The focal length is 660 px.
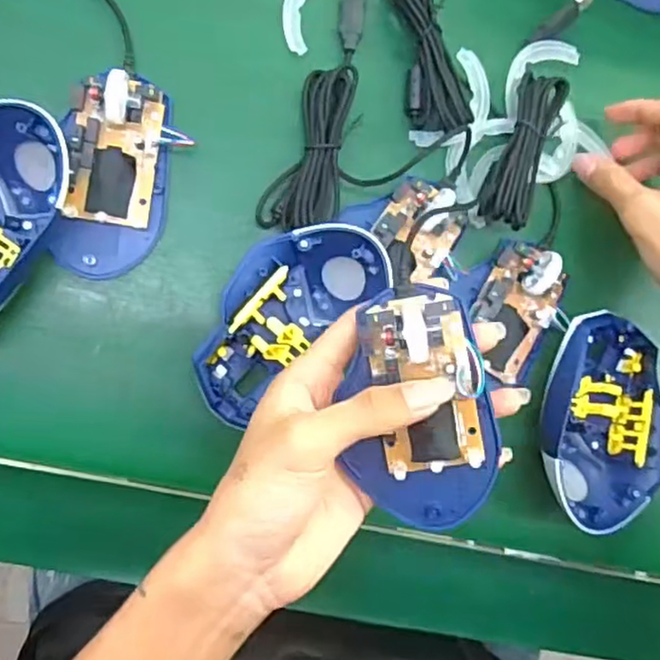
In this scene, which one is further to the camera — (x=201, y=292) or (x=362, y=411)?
(x=201, y=292)

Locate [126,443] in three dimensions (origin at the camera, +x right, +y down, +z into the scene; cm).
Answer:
(-11.3, 6.3, 36.3)

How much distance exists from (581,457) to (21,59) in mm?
388

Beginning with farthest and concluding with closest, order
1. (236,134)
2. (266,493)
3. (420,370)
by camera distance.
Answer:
1. (236,134)
2. (420,370)
3. (266,493)

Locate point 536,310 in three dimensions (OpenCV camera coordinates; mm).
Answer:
(124, -12, 395)

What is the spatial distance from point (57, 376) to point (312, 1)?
0.852ft

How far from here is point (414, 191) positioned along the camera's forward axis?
37.6 cm

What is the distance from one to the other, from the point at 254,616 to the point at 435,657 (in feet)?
0.602

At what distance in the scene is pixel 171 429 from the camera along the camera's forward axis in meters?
0.363

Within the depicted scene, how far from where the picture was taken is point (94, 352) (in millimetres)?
356

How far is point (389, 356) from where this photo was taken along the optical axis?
302 millimetres

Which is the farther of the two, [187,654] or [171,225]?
[171,225]

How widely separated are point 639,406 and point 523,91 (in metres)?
0.199

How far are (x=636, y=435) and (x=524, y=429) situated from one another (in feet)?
0.205

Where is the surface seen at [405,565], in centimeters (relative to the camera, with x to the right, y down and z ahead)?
(4.4, 13.9, 39.3)

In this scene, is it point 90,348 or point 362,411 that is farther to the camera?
point 90,348

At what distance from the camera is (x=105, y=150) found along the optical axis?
346 millimetres

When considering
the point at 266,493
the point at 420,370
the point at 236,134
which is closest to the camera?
the point at 266,493

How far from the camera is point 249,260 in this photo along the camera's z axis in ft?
1.098

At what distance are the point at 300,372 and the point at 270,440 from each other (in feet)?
0.128

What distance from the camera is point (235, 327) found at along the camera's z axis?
1.116ft

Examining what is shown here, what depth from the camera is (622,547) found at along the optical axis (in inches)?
17.09

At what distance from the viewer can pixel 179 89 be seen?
365mm
